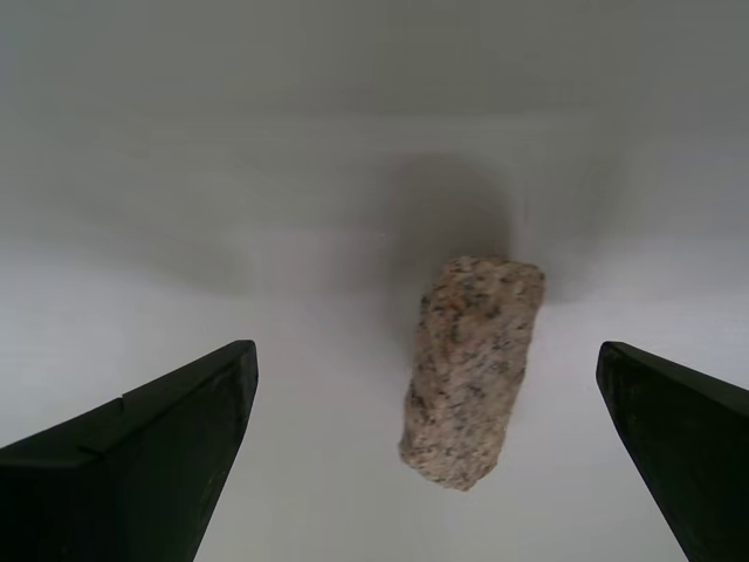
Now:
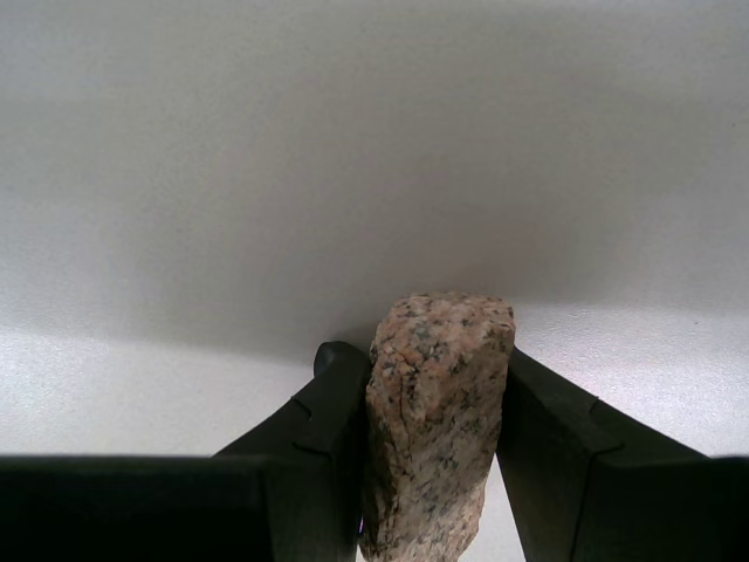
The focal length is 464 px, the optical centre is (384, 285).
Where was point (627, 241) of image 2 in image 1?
[675, 185]
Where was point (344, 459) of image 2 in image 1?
on the gripper
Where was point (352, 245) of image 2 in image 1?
[427, 209]
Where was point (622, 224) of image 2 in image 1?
[669, 169]
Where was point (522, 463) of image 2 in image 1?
on the gripper
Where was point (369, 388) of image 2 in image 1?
on the gripper
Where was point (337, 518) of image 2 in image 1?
on the gripper
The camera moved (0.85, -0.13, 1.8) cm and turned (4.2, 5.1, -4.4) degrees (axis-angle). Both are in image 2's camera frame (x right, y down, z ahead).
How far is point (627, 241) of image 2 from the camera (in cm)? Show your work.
Match in image 1: (675, 185)
Lens distortion: small
With the camera's turn undone = (675, 185) rotated by (-4.2, -5.1, 4.4) degrees = (623, 244)
Parallax in x = 623 − 627 = -4 px, too small to triangulate
Depth ≈ 10.5 cm
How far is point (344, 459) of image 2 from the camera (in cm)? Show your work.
Match in image 1: it moves with the camera, so can't triangulate
Depth ≈ 6.7 cm
